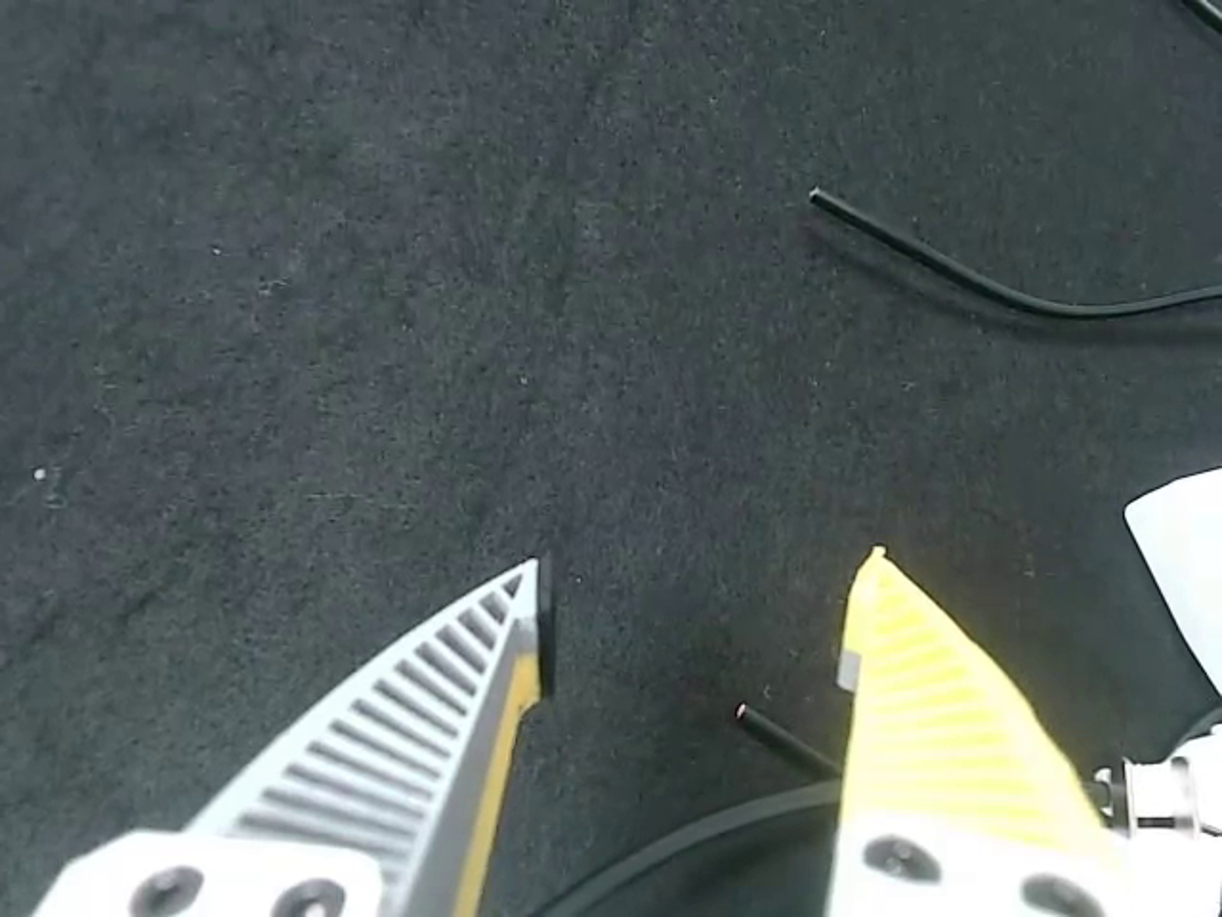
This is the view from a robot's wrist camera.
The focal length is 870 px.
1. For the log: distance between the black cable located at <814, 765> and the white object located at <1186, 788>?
7.9 cm
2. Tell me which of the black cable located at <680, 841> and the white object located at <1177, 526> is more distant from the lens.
the white object
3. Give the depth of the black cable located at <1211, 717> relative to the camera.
19.9 cm
